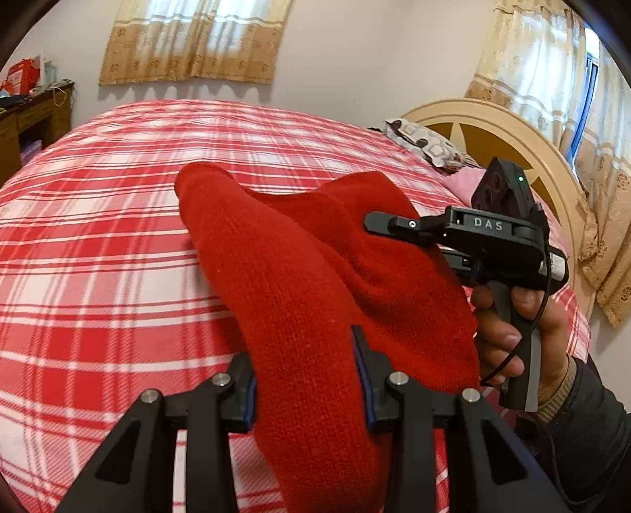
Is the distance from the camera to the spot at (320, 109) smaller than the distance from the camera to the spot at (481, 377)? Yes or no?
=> No
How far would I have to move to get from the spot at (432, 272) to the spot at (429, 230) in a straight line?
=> 26 mm
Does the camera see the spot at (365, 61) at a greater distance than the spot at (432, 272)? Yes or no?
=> Yes
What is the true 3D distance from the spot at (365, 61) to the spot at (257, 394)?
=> 2470 mm
